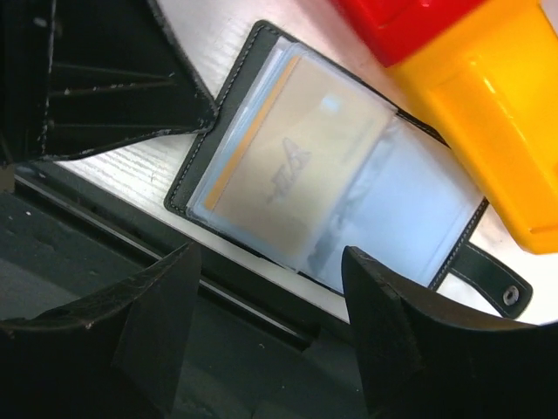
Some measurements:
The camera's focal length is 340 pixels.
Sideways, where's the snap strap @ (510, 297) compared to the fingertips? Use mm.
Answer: Right: 121 millimetres.
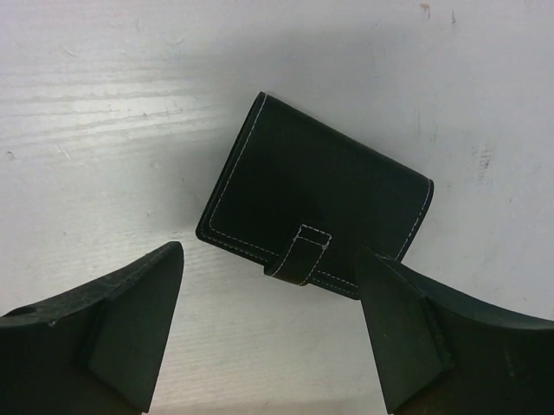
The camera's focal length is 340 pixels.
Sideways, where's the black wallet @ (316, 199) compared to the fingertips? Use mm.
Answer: Right: 23 millimetres.
